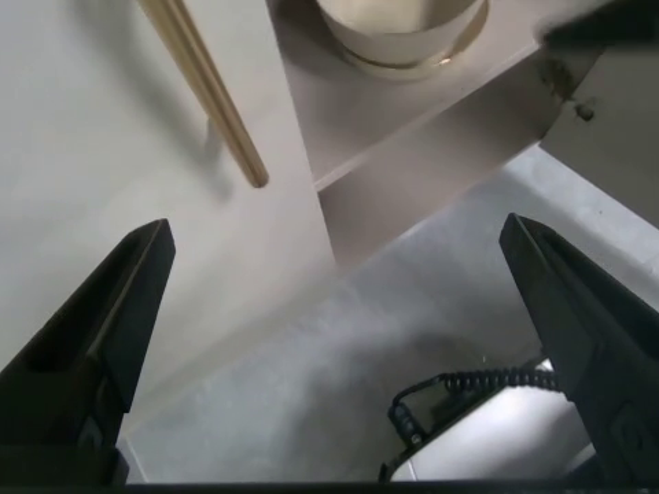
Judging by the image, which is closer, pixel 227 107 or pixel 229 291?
pixel 227 107

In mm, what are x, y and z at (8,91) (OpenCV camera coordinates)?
(-111, -54, 149)

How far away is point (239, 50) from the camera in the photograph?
20.3 centimetres

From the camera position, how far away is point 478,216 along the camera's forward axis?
79.6 cm

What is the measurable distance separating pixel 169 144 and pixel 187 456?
643 mm

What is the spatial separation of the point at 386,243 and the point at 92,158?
554mm

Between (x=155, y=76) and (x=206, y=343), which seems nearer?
(x=155, y=76)

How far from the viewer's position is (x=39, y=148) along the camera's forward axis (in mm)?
175

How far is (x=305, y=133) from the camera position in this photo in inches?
16.47

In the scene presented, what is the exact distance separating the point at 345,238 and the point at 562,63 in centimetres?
38.2

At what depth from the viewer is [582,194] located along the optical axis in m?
0.802

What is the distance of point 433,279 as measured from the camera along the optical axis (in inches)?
30.39

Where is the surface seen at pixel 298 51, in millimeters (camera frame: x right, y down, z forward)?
(-31, -193, 442)

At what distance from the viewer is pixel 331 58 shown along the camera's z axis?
44.1 centimetres

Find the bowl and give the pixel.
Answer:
[396,28]

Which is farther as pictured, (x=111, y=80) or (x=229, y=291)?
(x=229, y=291)

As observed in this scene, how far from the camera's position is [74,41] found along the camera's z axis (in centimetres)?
15.0

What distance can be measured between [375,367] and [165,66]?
63.8 centimetres
